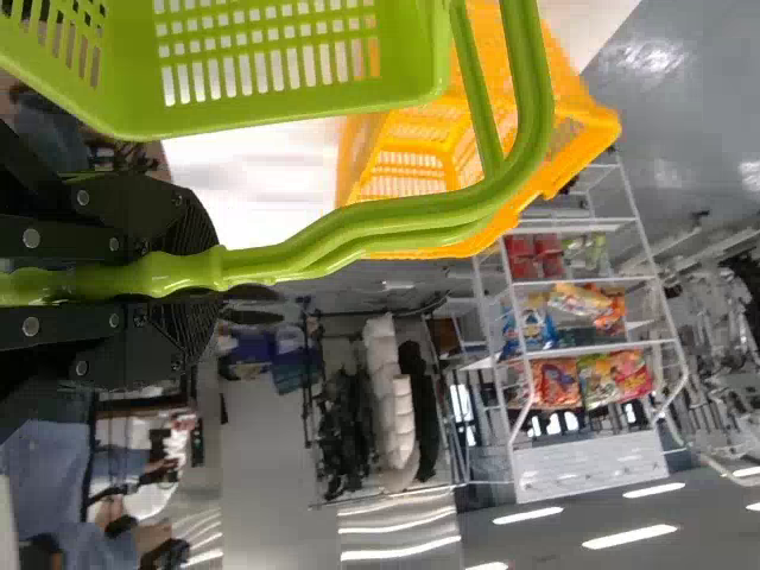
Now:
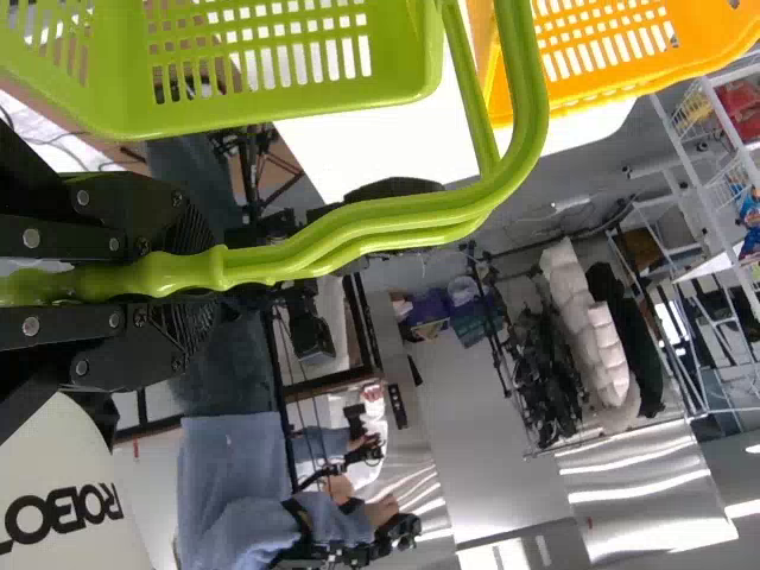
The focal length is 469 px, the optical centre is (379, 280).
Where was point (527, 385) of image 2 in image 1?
[327, 439]
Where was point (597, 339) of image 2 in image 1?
[395, 406]
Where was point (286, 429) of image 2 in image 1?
[92, 443]
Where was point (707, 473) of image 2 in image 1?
[458, 539]
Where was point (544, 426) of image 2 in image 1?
[334, 479]
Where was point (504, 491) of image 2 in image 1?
[283, 542]
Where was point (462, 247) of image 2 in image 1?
[298, 300]
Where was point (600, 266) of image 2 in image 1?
[411, 344]
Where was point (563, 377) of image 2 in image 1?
[360, 436]
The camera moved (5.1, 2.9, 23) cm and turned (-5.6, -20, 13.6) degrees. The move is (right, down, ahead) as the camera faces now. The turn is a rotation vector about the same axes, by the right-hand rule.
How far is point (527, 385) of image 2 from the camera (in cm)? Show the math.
Same point in image 1: (327, 439)
Lens distortion: small
Without the rotation = (327, 439) rotated by (5.6, 20, -13.6) degrees = (525, 382)
Shift in y = 382 - 385 = -3 px, too small to triangulate
Estimated depth ≈ 314.7 cm
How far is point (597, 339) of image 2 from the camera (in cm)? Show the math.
Same point in image 1: (395, 406)
Lens distortion: small
Without the rotation = (395, 406) rotated by (5.6, 20, -13.6) degrees = (591, 339)
Shift in x = 591 - 597 = -6 px, too small to triangulate
Estimated depth ≈ 303.1 cm
